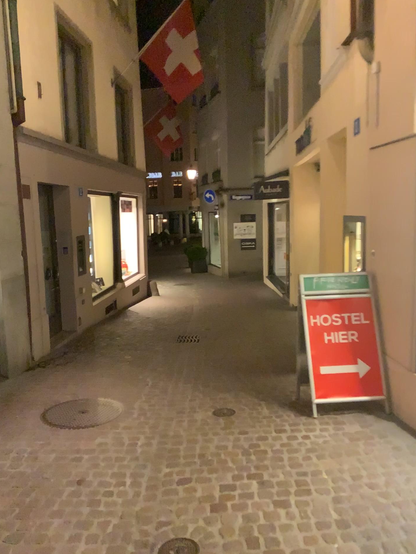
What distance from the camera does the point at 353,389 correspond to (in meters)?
3.95

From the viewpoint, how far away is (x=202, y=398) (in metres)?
4.48

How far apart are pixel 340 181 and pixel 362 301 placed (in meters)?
1.48

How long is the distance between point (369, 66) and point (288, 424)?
3027 mm

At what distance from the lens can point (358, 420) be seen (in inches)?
148

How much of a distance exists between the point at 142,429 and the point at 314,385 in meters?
1.46

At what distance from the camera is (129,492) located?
2850mm

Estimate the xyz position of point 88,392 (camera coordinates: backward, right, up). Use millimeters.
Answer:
(-4661, -1195, -1146)

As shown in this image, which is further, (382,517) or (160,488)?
(160,488)

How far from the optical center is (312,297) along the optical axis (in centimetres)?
404

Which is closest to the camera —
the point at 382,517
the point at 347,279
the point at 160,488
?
the point at 382,517

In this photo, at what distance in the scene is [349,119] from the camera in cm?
437

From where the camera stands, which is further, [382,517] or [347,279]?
[347,279]

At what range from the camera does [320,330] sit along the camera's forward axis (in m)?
4.00

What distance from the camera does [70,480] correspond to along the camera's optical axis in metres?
3.01

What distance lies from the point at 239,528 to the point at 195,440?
111 centimetres

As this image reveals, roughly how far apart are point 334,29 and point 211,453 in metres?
4.07

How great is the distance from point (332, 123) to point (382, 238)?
1524 millimetres

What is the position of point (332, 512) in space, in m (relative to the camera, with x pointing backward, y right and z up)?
(-2.52, 0.67, -1.27)

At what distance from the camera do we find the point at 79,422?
12.8ft

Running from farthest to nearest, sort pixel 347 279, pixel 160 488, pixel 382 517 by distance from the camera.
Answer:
pixel 347 279
pixel 160 488
pixel 382 517

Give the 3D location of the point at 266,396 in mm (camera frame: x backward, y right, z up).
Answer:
(-4460, 554, -1138)
